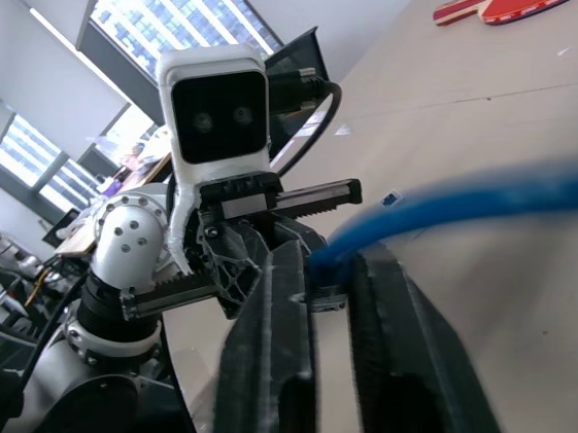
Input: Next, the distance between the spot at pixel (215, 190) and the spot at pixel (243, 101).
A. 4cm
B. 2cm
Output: A
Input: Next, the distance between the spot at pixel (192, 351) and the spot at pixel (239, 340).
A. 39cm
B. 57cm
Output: A
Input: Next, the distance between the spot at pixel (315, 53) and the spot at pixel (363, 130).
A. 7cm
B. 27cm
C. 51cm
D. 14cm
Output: C
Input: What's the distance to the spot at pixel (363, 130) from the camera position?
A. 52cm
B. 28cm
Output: A
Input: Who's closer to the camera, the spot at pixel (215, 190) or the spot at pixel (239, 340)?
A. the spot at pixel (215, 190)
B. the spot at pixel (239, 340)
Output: B
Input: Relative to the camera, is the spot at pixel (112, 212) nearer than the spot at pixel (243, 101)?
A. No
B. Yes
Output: A
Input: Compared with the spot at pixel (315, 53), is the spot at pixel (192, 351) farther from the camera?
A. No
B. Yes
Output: A
